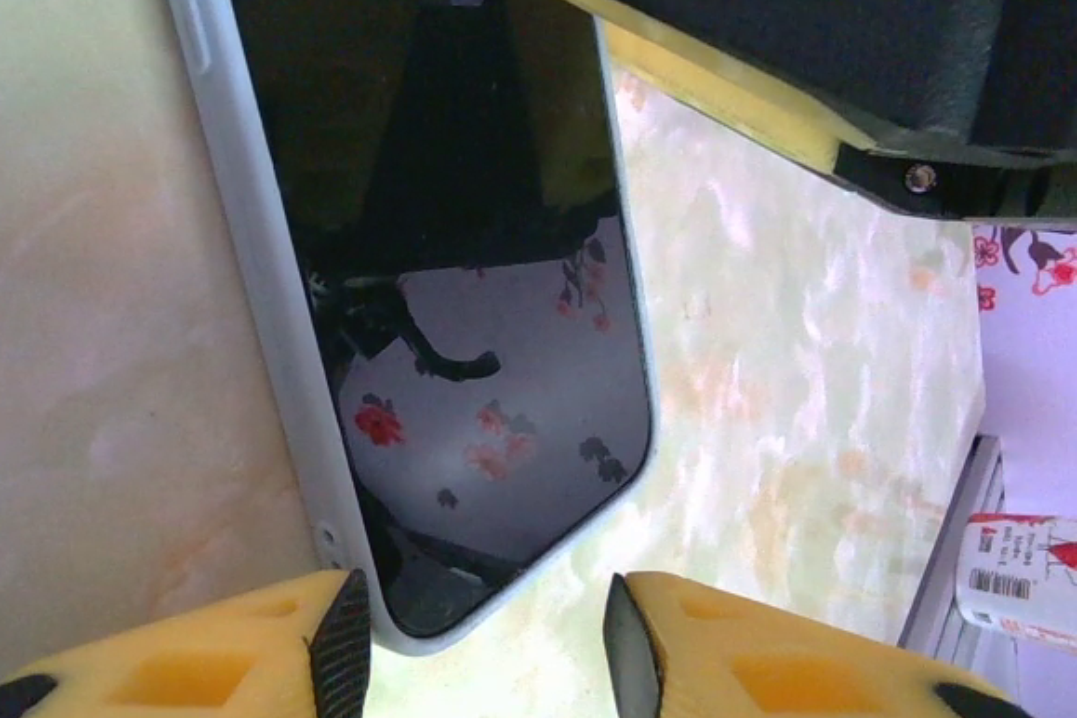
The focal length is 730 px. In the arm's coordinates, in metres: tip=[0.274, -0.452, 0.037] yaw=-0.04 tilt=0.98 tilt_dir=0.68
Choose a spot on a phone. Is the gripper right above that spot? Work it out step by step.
Phone: at (445, 259)
Spot straight below the gripper: (434, 548)
Gap right in the image ≈ -0.002 m
Gap up in the image ≈ 0.041 m
Image right, in the arm's axes = (cos(yaw), sin(yaw)) = (cos(-0.04), sin(-0.04)) = (0.999, -0.040)
Image up, in the arm's axes = (-sin(yaw), cos(yaw)) = (0.040, 0.999)
Move = gap right × image right + gap up × image up = -0.002 × (0.999, -0.040) + 0.041 × (0.040, 0.999) = (0.000, 0.041) m
New position = tip + move = (0.274, -0.452) + (0.000, 0.041) = (0.274, -0.411) m
Distance to move = √(0.000² + 0.041²) = 0.041 m
Lined up (within 0.02 m)? 0.041 ≥ 0.02, so no
